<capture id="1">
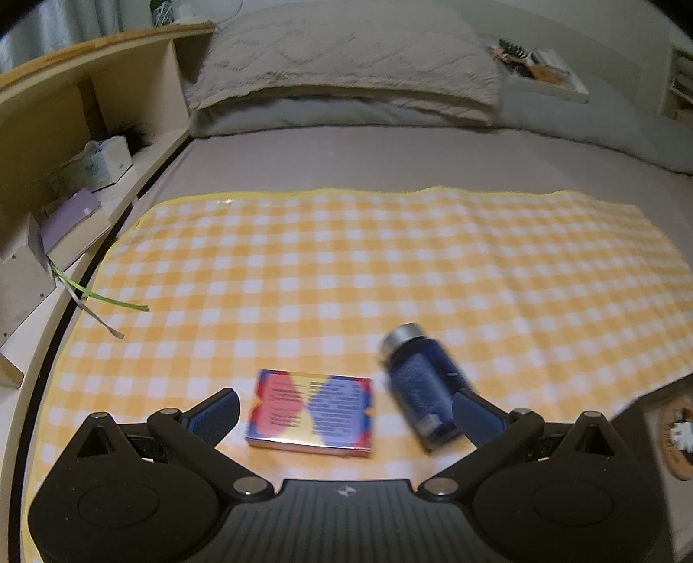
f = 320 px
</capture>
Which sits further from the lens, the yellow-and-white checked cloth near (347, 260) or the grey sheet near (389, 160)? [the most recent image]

grey sheet

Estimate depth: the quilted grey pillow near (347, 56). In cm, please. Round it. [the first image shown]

53

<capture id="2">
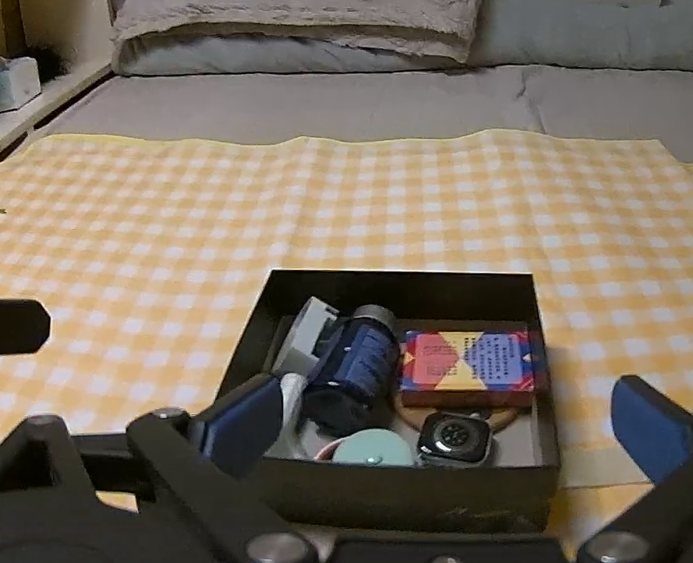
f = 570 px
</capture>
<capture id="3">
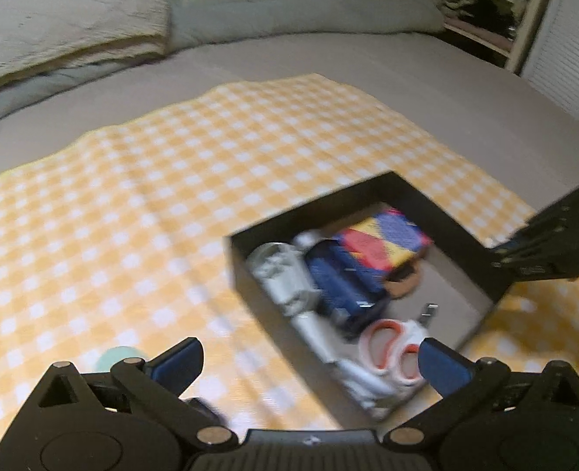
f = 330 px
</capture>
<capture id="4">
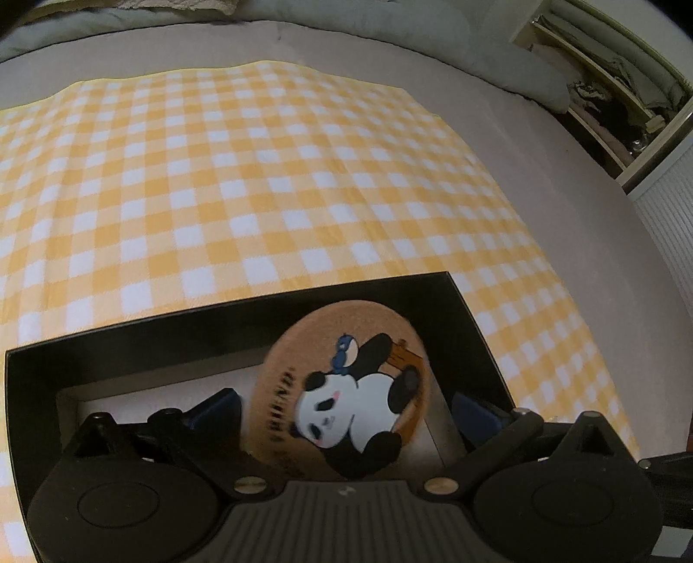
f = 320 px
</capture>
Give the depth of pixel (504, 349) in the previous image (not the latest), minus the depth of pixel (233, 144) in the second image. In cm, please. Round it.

-56

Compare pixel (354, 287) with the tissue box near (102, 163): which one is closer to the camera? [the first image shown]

pixel (354, 287)

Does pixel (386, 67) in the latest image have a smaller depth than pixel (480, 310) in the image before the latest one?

no

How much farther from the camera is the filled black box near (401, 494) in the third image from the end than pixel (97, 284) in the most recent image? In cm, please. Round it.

15

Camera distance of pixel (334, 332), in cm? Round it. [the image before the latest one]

27

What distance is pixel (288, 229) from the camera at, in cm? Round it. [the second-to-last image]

30

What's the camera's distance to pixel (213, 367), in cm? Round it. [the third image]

24

